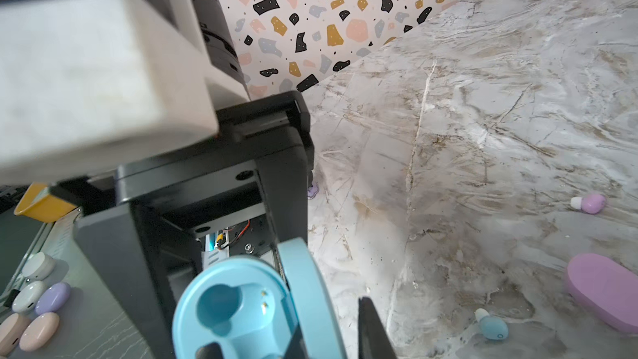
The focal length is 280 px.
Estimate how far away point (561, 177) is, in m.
0.315
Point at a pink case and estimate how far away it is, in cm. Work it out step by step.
Location: (605, 287)
Edges: (598, 316), (630, 271)
Span in the image = √((630 - 598)² + (316 - 271)²) = 55 px
Physical span ≈ 4.3 cm
Distance = focal length × physical span / span in the image = 280 × 4.3 / 55 = 21.9 cm
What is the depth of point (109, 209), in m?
0.093
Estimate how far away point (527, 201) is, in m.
0.312
